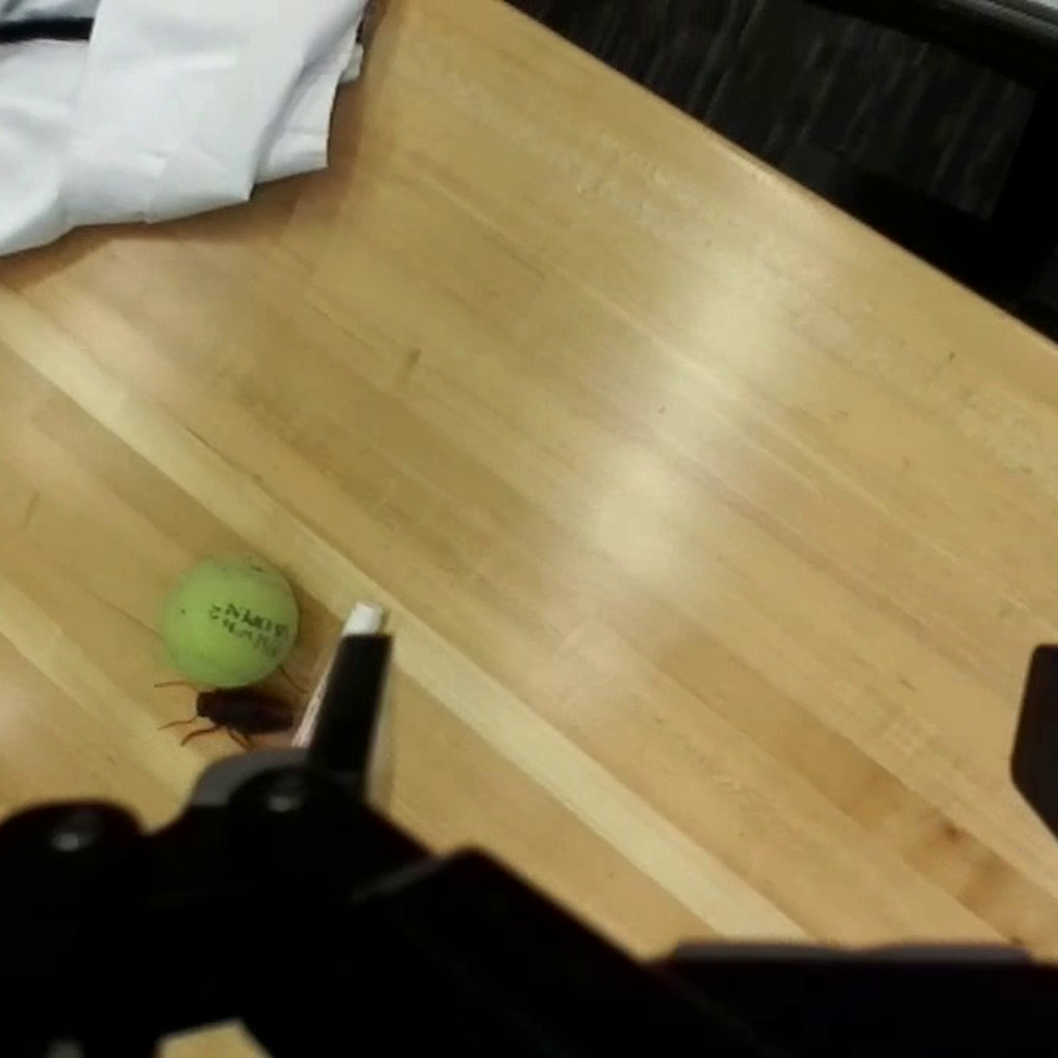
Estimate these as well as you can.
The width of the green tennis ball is six centimetres.
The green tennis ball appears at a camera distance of fifty-one centimetres.
